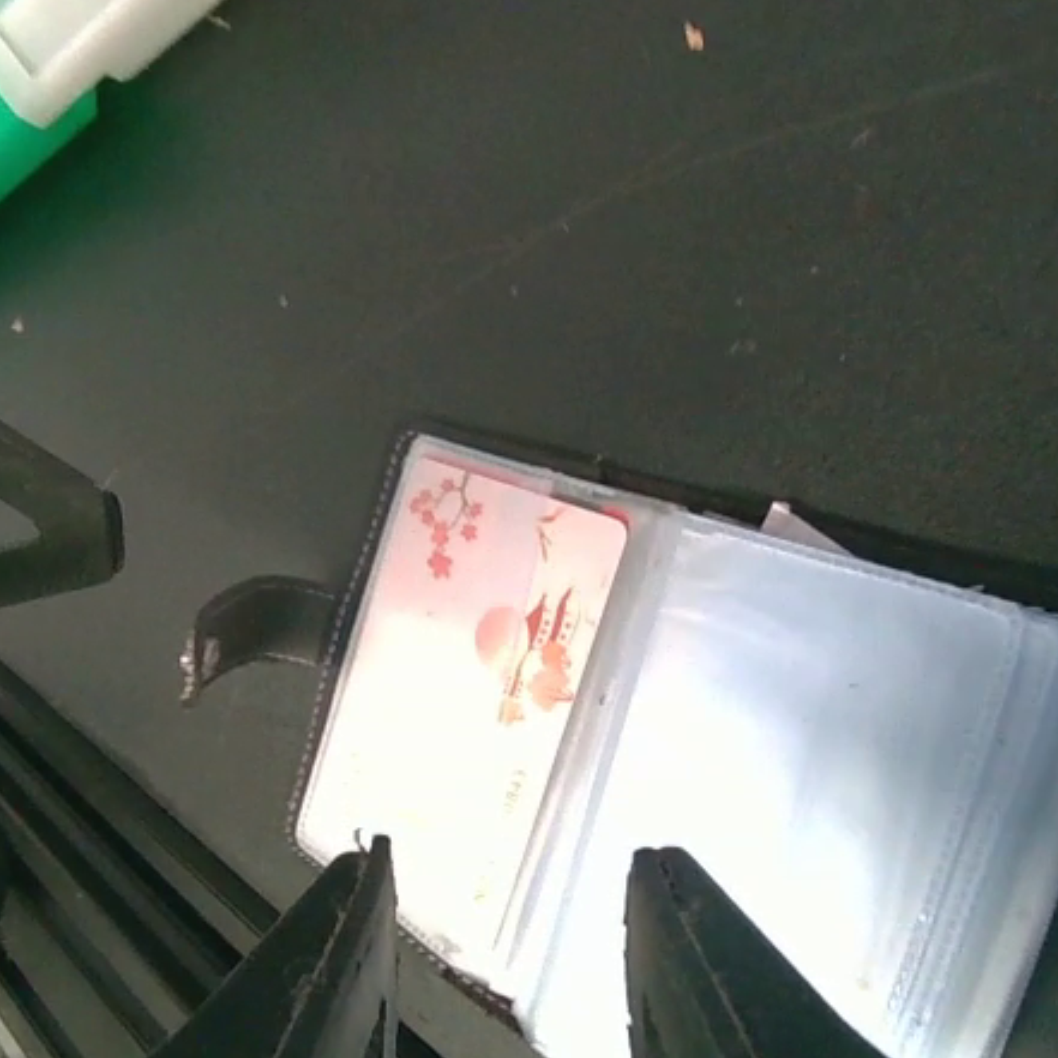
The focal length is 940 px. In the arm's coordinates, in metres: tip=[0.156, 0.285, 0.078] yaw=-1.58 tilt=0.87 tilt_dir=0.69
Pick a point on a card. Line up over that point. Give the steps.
Card: at (497, 569)
Where the gripper would land: (757, 841)
Error right in the image: about -0.050 m
Error up in the image: about 0.048 m
Image right, in the arm's axes = (cos(yaw), sin(yaw)) = (cos(-1.58), sin(-1.58)) = (-0.009, -1.000)
Image up, in the arm's axes = (-sin(yaw), cos(yaw)) = (1.000, -0.009)
Move = error right * image right + error up * image up = -0.050 * (-0.009, -1.000) + 0.048 * (1.000, -0.009) = (0.048, 0.050) m
Target = tip + move = (0.156, 0.285) + (0.048, 0.050) = (0.204, 0.335) m
Length of the move = sqrt(0.048^2 + 0.050^2) = 0.069 m
Lined up to begin with (within 0.02 m)? 0.069 >= 0.02, so no
